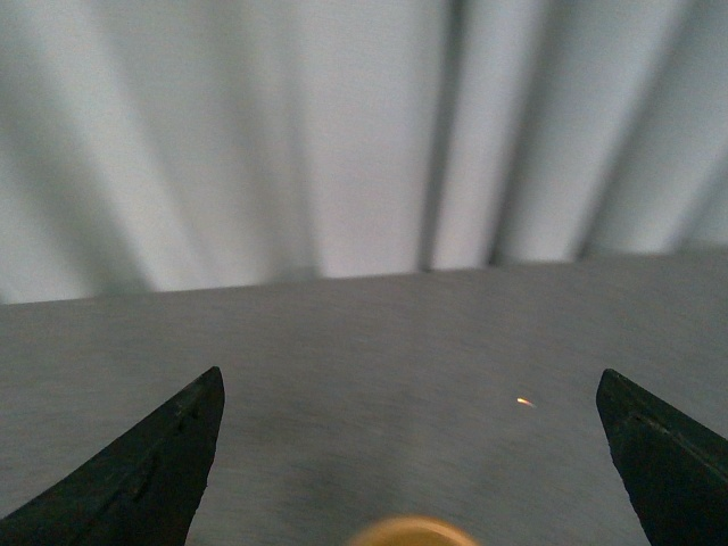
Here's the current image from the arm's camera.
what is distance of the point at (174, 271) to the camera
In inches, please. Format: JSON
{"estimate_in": 19.5}
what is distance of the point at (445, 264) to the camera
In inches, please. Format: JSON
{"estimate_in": 20.8}
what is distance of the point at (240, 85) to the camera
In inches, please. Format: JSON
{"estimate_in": 15.1}
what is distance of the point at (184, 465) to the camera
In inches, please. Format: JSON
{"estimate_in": 3.2}
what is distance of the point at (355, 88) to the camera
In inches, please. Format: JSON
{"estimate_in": 14.5}
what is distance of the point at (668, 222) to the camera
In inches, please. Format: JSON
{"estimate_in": 20.9}
